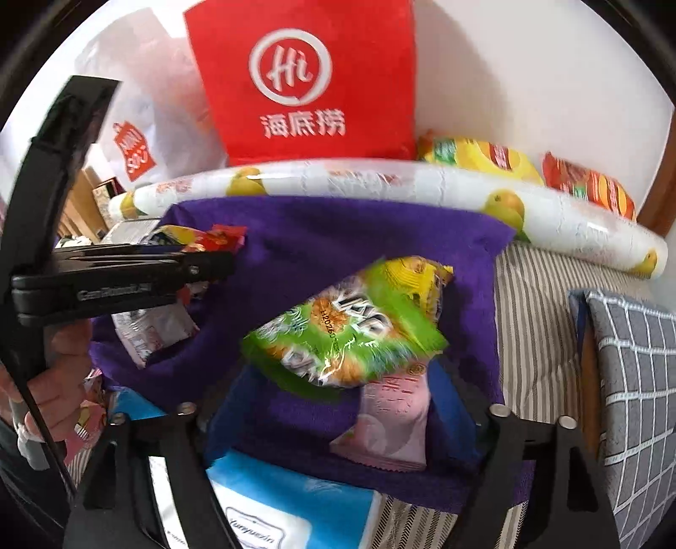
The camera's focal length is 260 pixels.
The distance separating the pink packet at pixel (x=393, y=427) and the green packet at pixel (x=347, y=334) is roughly 56 millimeters.
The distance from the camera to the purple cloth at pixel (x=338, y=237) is 225 millimeters.
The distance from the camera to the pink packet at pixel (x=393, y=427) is 121 millimeters.
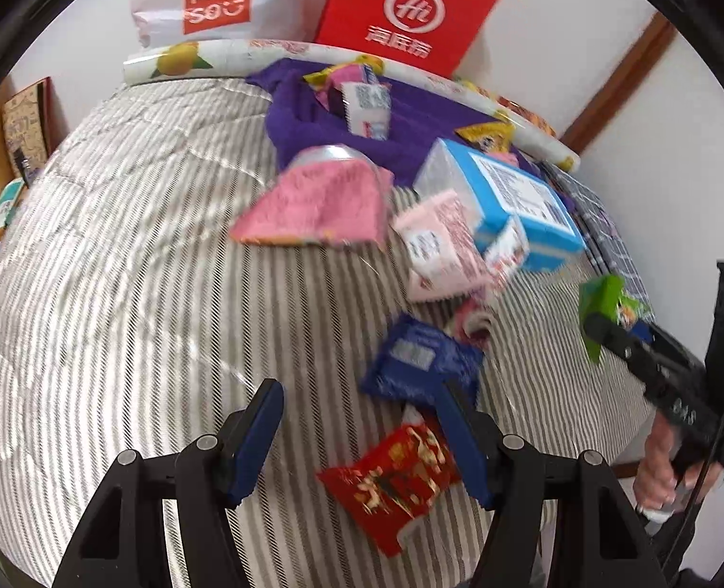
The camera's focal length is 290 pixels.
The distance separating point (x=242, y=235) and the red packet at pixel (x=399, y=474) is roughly 148 millimeters.
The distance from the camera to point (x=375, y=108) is 216 millimeters.
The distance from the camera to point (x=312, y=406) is 132 millimeters.
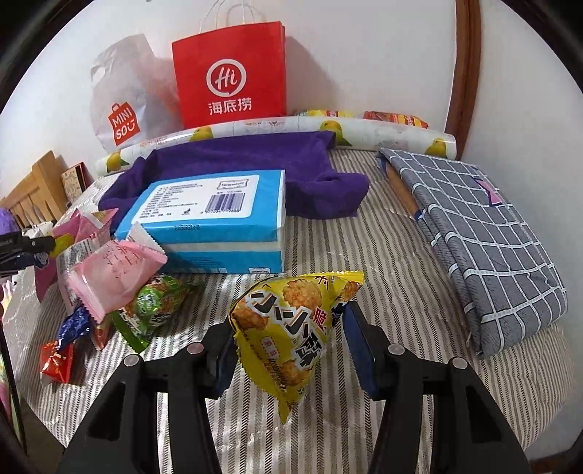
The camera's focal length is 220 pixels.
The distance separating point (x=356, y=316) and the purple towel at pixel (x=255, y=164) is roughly 314 millimeters.
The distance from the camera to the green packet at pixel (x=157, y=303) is 118 millimeters.
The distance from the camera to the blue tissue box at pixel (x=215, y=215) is 161 millimeters.
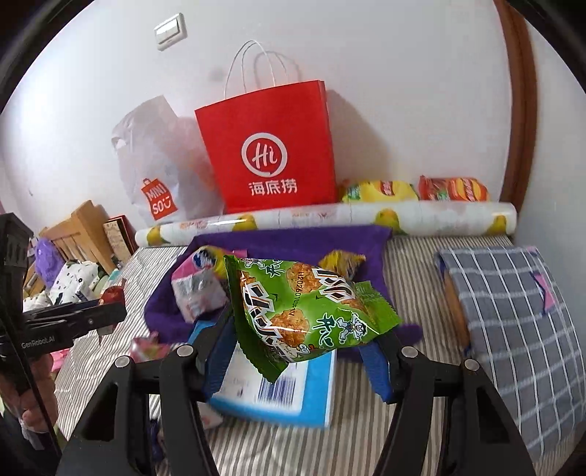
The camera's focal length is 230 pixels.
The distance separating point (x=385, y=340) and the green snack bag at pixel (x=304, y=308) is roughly 36 millimeters.
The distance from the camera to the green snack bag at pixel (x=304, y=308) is 90 millimeters.
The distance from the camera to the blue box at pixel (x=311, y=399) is 152 millimeters.
